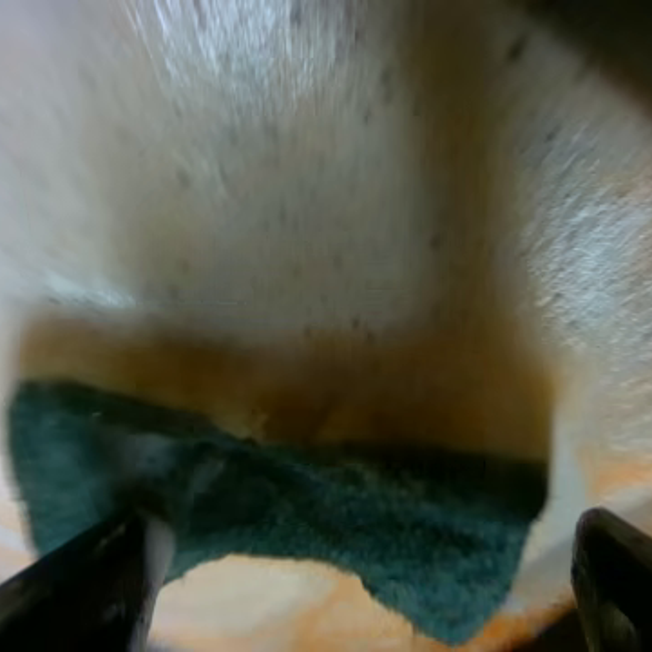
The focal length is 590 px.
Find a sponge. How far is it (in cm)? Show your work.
Position in the image: (413, 517)
Endpoints: (13, 470), (518, 558)
Apparent span = √((518 - 13)² + (558 - 470)²) = 513 px
True span ≈ 9.4 cm
Distance = focal length × true span / apparent span = 590 × 9.4 / 513 = 10.8 cm
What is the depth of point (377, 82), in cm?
7.9
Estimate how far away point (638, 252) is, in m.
0.091
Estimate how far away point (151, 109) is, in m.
0.081
